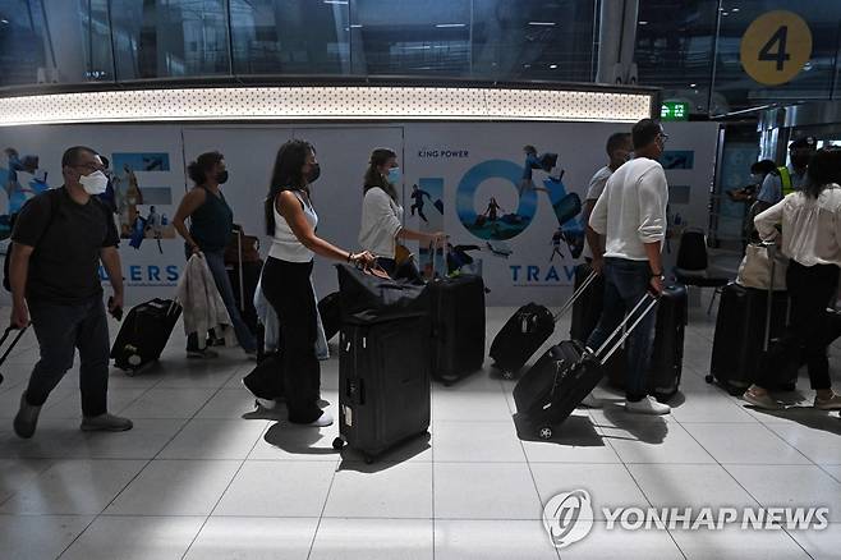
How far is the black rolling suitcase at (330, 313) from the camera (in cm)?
437.1
